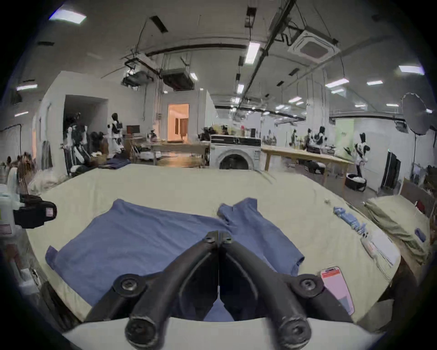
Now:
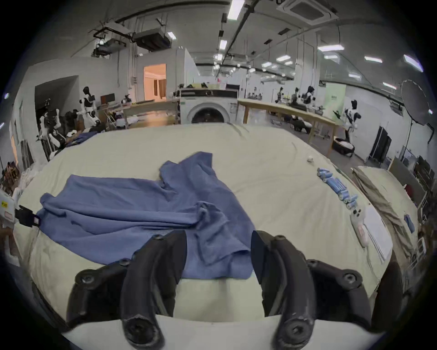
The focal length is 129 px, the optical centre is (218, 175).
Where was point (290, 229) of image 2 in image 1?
[318, 250]
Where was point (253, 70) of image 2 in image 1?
[267, 112]
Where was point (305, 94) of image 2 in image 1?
[317, 135]
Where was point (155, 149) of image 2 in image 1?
[202, 190]
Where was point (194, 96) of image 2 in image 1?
[223, 143]
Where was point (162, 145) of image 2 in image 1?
[207, 188]
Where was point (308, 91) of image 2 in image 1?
[320, 131]
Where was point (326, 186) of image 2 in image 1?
[340, 220]
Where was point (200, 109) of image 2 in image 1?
[227, 155]
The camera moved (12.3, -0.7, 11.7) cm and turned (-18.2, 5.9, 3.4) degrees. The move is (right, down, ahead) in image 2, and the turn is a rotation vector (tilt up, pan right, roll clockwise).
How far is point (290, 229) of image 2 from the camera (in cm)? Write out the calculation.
Match in image 1: (318, 250)
Lens distortion: too large to triangulate
Estimated depth: about 23.3 cm
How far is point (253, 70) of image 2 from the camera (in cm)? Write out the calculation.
Match in image 1: (267, 112)
Lens distortion: too large to triangulate
Estimated depth: about 551.8 cm
